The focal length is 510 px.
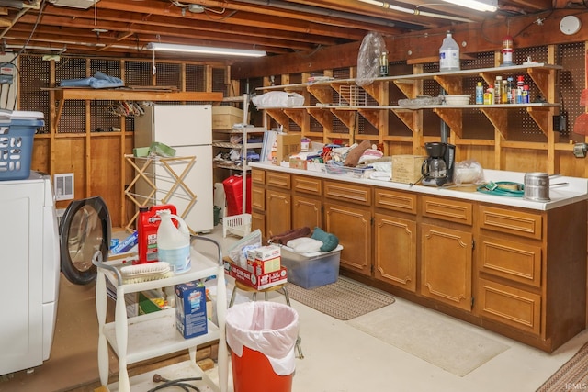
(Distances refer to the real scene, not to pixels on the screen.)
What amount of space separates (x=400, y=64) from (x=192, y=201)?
2914 millimetres

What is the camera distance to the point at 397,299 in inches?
166

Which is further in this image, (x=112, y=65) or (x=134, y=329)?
(x=112, y=65)

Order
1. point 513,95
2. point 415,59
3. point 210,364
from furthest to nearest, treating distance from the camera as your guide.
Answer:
1. point 415,59
2. point 513,95
3. point 210,364

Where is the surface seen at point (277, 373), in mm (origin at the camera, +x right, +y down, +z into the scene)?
(-78, 857, 2467)

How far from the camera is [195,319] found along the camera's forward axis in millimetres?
2471

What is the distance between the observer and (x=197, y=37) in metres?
5.13

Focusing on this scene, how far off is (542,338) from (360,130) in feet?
9.33

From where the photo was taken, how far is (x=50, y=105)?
6.11m

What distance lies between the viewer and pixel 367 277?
4.51m

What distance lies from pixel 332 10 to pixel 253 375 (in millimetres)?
2835

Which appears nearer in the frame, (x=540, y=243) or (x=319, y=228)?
(x=540, y=243)

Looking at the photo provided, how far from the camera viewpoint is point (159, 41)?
17.6 feet

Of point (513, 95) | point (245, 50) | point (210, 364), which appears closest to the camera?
point (210, 364)

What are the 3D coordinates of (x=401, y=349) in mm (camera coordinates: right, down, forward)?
(703, 1007, 3352)

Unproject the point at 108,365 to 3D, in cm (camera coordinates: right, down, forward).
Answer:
(-97, 89, 267)

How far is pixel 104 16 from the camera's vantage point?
4.11 meters

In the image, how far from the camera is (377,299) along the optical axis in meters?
4.21

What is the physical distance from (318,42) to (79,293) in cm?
341

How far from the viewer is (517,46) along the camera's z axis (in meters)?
3.90

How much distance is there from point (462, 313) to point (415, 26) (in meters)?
2.62

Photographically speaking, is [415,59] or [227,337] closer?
[227,337]

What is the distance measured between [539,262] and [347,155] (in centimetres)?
200
